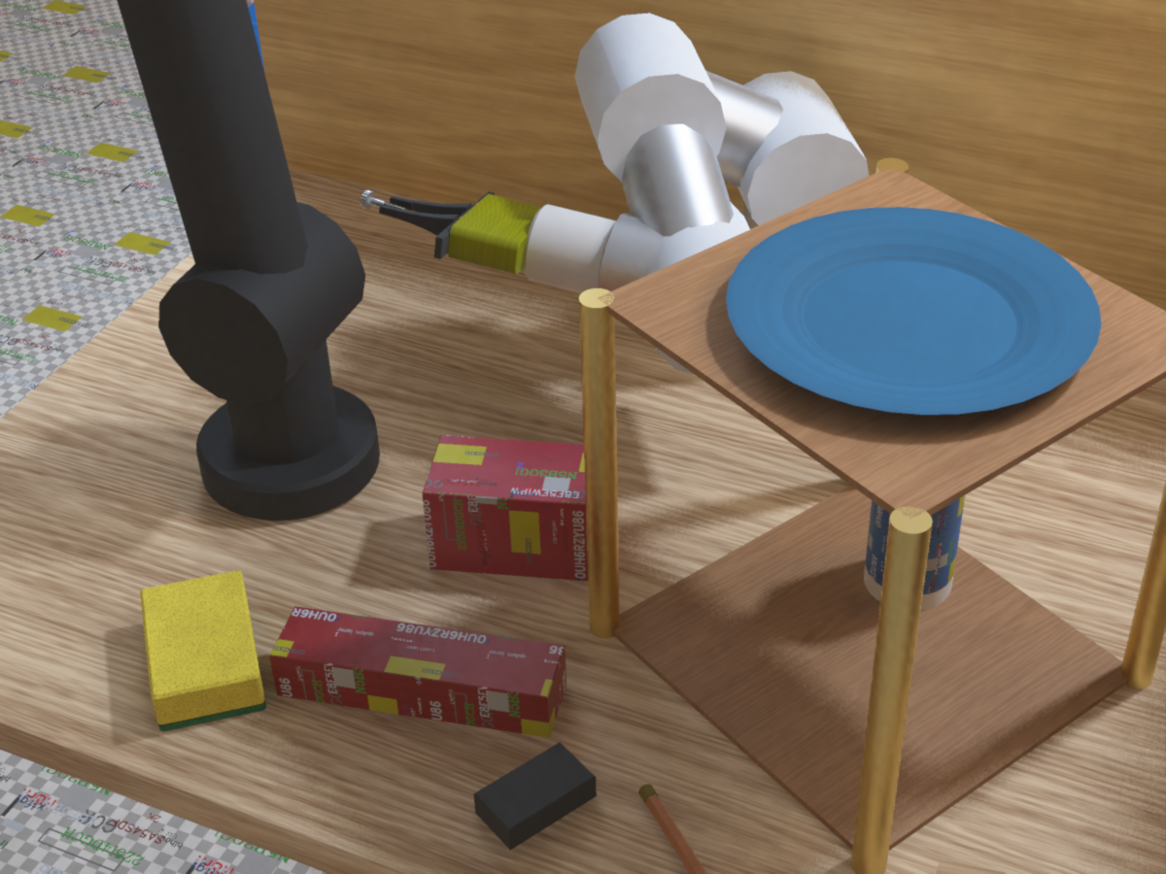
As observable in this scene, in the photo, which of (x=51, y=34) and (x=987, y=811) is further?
(x=51, y=34)

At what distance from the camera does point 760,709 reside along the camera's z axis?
1.160 meters

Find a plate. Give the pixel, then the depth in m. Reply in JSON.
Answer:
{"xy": [913, 311], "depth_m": 1.030}

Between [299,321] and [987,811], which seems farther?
[299,321]

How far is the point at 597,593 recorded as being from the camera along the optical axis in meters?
1.197

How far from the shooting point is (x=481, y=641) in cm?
116.7

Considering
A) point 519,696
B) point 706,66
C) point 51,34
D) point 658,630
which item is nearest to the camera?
point 519,696

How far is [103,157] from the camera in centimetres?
366.1

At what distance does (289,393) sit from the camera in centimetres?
129.2

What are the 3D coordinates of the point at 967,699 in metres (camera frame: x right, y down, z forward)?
(0.258, 0.176, 1.162)

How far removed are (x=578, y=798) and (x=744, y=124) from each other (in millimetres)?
538

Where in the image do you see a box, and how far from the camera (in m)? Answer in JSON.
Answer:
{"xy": [420, 671], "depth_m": 1.147}

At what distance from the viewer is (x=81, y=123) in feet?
12.412

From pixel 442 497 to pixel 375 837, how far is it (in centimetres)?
25.7

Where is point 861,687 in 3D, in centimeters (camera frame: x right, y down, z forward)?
(18.8, 16.9, 117.3)

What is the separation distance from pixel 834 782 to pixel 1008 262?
1.135 feet

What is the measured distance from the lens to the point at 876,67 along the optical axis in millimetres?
1420

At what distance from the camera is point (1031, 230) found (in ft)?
4.749

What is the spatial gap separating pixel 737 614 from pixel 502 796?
0.778 feet
